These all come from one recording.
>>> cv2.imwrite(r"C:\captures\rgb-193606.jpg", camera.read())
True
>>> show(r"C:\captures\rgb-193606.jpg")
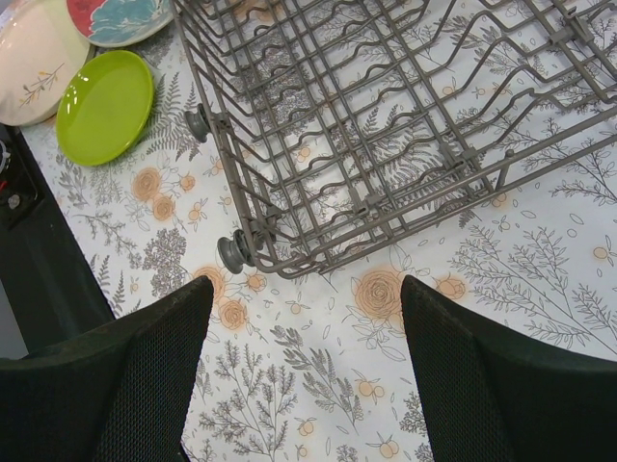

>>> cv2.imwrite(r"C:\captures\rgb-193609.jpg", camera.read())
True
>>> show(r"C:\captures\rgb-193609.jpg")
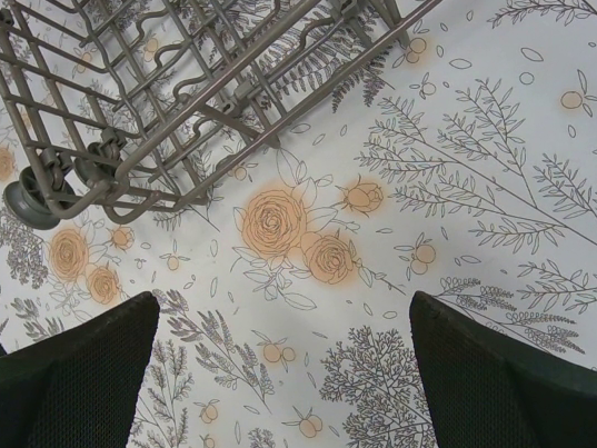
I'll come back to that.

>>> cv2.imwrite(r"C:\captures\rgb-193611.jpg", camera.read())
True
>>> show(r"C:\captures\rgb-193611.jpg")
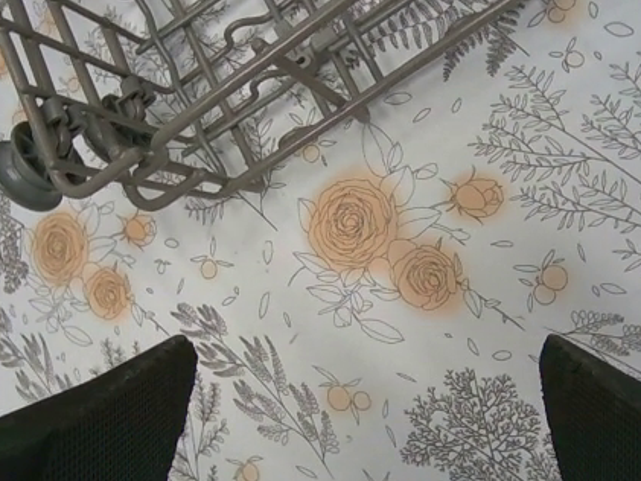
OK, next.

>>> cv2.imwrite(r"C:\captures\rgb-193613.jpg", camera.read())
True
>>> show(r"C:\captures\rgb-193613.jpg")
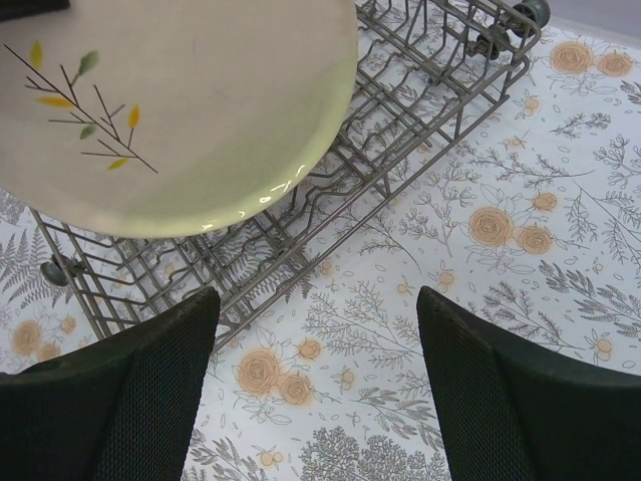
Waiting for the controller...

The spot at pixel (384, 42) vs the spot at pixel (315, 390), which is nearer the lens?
the spot at pixel (315, 390)
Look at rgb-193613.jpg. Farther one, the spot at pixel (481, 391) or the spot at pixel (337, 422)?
the spot at pixel (337, 422)
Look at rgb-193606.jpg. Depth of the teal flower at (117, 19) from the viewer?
48.0 cm
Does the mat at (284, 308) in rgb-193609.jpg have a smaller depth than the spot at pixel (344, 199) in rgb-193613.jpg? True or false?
true
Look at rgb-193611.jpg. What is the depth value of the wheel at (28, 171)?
21.3 cm
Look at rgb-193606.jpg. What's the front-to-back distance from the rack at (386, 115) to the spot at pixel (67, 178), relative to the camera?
13.0 cm
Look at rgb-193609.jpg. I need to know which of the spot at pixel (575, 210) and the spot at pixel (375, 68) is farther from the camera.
the spot at pixel (375, 68)
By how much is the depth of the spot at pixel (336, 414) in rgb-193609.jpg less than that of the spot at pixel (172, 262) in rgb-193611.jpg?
6.3 cm
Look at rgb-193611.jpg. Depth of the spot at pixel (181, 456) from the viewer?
29.8 cm
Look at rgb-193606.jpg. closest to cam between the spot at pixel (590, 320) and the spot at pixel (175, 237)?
the spot at pixel (590, 320)
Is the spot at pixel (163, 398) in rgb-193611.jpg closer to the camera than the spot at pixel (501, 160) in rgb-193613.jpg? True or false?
true
